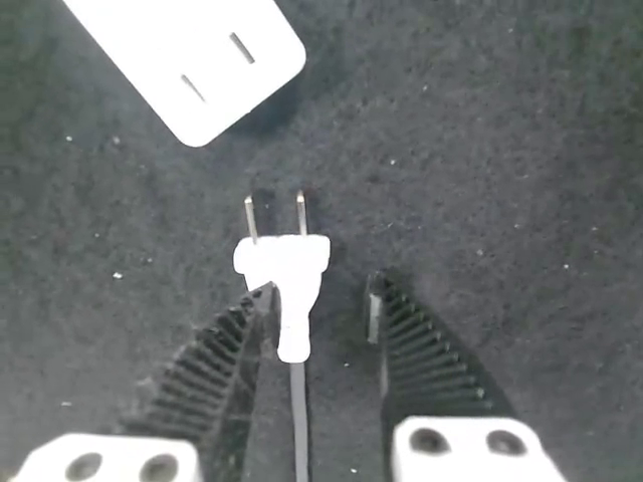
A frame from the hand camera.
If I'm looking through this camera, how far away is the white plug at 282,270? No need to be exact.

around 12 cm

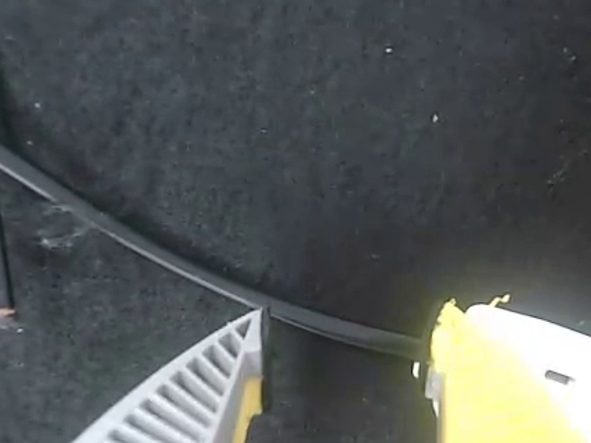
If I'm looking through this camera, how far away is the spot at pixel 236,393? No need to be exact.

around 10 cm

